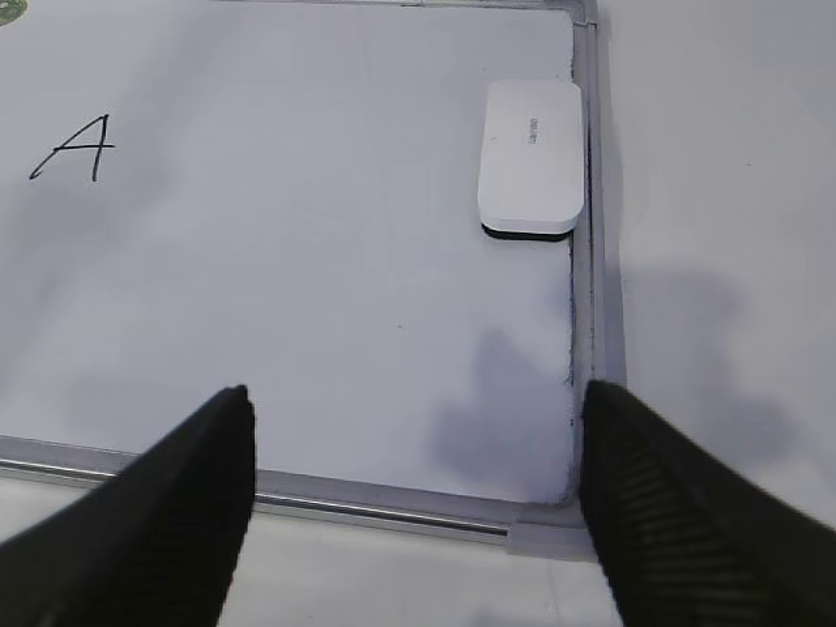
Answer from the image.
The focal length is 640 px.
Grasp planning: width of the eraser at (532, 156)? -> Around 6.4 centimeters across.
Q: distance between the blackboard at (584, 195) and the eraser at (532, 156)? -> It's about 4.3 centimeters.
